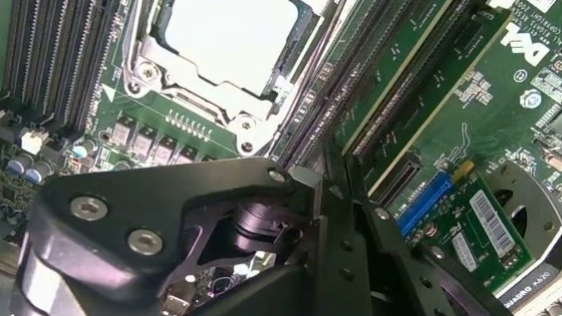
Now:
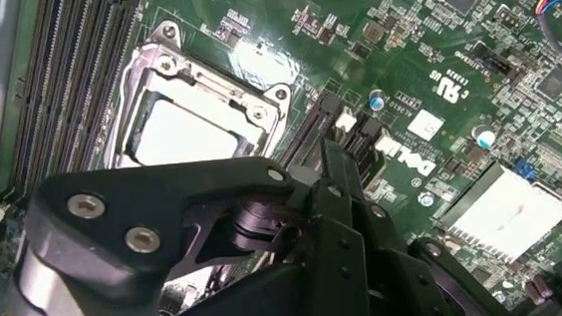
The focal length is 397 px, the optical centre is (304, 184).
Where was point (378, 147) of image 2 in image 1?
[493, 1]
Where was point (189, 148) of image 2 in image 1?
[235, 22]
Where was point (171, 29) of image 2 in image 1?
out of view
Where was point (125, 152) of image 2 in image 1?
[150, 34]
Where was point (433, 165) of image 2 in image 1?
[546, 50]
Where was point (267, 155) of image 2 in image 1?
[333, 35]
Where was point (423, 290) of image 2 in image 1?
on the gripper
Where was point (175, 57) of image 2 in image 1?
out of view
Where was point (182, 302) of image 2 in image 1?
hidden
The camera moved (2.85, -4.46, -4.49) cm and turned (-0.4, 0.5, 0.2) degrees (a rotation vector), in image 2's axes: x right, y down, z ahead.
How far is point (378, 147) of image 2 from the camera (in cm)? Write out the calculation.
Same point in image 1: (493, 1)
Lens distortion: small
With the camera's turn undone = (493, 1) rotated by (0.4, -0.5, -0.2) degrees = (489, -2)
Shift in y = -2 - 147 = -149 px
Pixels from centre = -2 - 184 = -186 px
Depth = (focal length * move down - pixels from centre * move ahead) / shift = (397 * (-4.46) - (-186) * (-4.49)) / (-149) = (-1770.62 - 835.14) / (-149) = -2605.76 / (-149) = 17.5 cm
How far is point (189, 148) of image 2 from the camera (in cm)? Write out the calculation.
Same point in image 1: (235, 22)
Lens distortion: small
With the camera's turn undone = (235, 22) rotated by (0.4, -0.5, -0.2) degrees = (231, 19)
Shift in y = 19 - 148 = -129 px
Pixels from centre = 19 - 184 = -165 px
Depth = (focal length * move down - pixels from centre * move ahead) / shift = (397 * (-4.46) - (-165) * (-4.49)) / (-129) = (-1770.62 - 740.85) / (-129) = -2511.47 / (-129) = 19.5 cm
